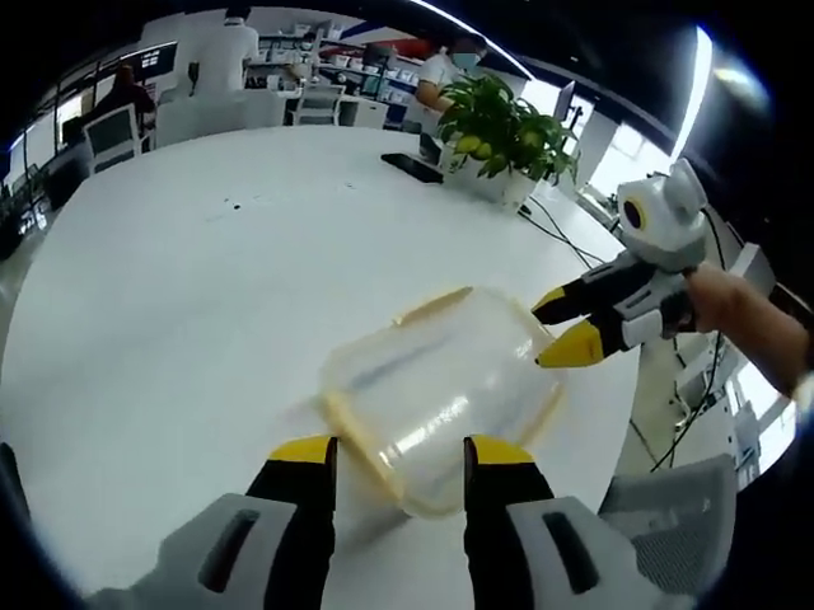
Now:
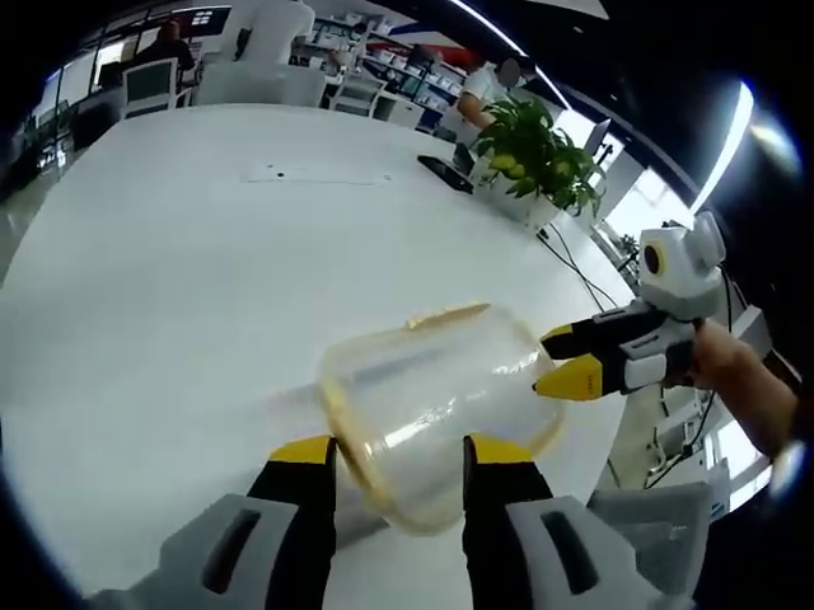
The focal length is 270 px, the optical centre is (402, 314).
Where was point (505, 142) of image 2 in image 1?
[468, 124]
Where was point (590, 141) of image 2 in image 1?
[558, 107]
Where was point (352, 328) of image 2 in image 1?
[320, 356]
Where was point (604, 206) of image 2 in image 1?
[583, 169]
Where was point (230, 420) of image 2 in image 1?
[214, 468]
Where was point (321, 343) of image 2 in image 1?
[289, 379]
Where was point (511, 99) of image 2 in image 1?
[467, 79]
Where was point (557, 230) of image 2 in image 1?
[540, 203]
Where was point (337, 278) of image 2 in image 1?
[300, 306]
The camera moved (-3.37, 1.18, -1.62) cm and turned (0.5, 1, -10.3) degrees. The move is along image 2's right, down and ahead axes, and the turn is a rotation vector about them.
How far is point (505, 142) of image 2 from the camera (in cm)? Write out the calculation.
In image 1: (468, 124)
Lens distortion: too large to triangulate
Depth by eye ≈ 52.3 cm
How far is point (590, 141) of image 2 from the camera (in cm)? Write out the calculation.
In image 1: (558, 107)
Lens distortion: too large to triangulate
Depth by eye ≈ 136.9 cm
